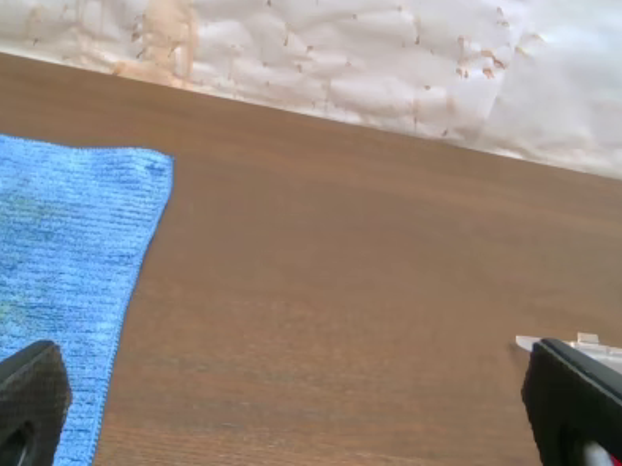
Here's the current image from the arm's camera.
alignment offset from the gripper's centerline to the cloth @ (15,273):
17.6 cm left and 11.5 cm down
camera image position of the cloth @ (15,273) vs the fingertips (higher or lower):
higher
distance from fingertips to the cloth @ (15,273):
27.3 cm
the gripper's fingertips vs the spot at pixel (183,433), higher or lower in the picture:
higher
